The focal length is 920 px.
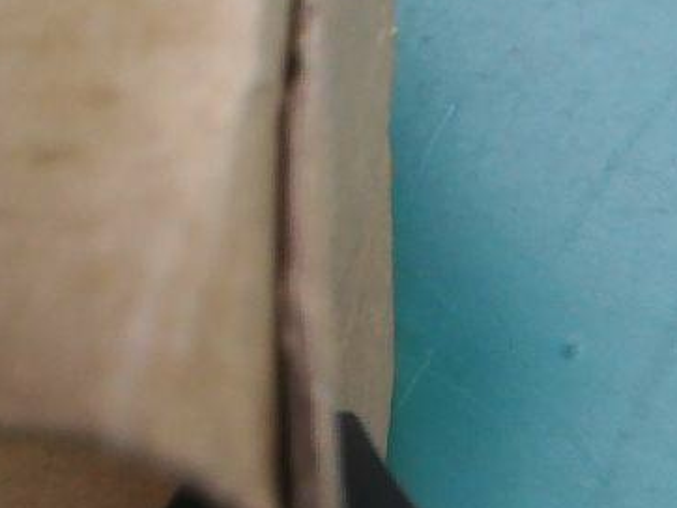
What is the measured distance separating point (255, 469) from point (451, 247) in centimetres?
14.8

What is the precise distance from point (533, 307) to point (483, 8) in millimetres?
78

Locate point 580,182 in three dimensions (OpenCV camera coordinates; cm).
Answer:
(6.1, -1.8, 23.8)

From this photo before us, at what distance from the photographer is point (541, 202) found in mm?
239

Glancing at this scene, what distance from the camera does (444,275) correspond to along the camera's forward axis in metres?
0.242

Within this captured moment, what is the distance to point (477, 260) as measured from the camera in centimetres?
24.1

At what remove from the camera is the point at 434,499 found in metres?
0.245

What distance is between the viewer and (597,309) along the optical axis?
0.239 m

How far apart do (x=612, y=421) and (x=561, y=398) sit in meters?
0.013

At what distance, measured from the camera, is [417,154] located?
0.242 m

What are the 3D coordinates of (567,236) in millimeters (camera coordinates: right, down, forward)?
(58, -5, 239)

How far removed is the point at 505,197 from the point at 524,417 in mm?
57

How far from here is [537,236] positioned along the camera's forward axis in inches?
9.43

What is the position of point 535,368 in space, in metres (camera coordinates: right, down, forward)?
(0.050, 0.029, 0.241)

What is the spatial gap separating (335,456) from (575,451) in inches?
5.94

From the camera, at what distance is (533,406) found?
241mm

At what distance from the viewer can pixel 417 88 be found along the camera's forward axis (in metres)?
0.242

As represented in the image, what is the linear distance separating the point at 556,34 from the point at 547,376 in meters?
0.087
